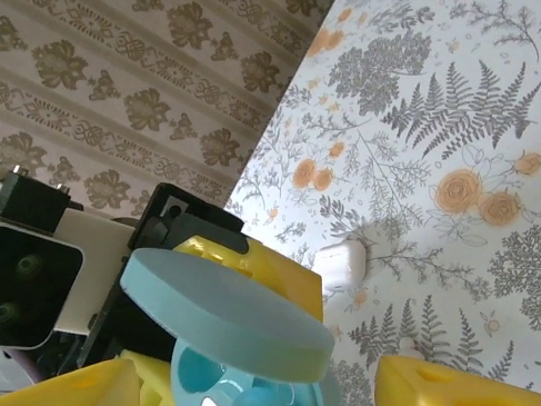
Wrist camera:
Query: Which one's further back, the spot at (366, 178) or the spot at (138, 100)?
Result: the spot at (138, 100)
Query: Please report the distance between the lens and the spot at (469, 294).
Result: 13.3 in
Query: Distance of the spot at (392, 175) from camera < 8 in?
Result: nope
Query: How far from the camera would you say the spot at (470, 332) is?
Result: 12.9 in
